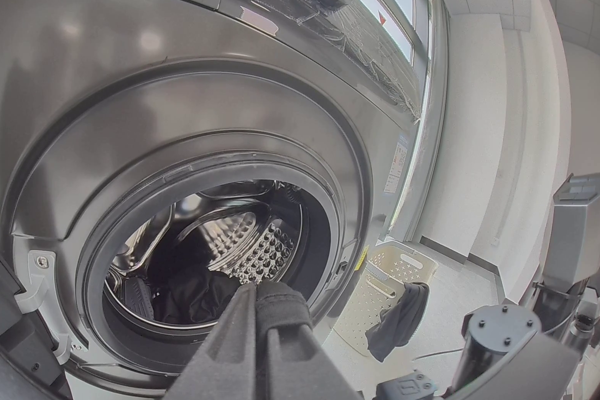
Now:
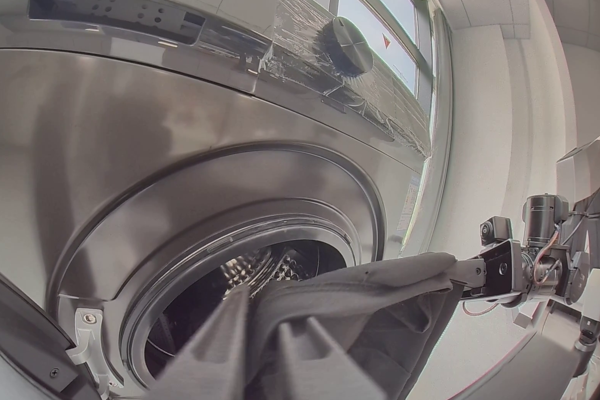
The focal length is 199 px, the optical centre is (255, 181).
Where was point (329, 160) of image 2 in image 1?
[305, 95]
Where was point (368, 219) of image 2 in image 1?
[352, 170]
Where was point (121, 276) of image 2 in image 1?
[74, 208]
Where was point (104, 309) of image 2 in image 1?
[58, 251]
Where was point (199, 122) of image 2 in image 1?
[157, 34]
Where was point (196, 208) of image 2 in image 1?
[153, 128]
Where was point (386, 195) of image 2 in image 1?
[372, 147]
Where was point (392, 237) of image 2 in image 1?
[379, 199]
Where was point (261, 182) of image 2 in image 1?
[226, 106]
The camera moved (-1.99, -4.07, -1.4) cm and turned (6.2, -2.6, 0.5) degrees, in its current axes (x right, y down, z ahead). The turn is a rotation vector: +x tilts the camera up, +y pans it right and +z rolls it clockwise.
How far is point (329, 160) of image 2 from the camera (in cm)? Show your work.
Match in image 1: (305, 95)
Lens distortion: too large to triangulate
Depth ≈ 18.9 cm
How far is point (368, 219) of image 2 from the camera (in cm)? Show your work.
Match in image 1: (352, 170)
Lens distortion: too large to triangulate
Depth ≈ 25.1 cm
